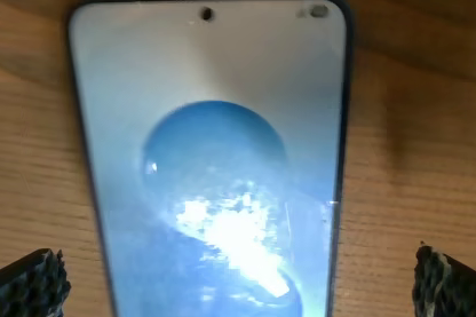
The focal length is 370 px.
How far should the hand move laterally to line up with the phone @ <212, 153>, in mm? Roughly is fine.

Left by 8 millimetres.

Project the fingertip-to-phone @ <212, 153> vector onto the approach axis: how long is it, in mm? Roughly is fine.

28 millimetres.

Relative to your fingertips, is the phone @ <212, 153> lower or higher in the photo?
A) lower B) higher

B)

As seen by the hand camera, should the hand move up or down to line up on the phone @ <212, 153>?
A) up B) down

A)

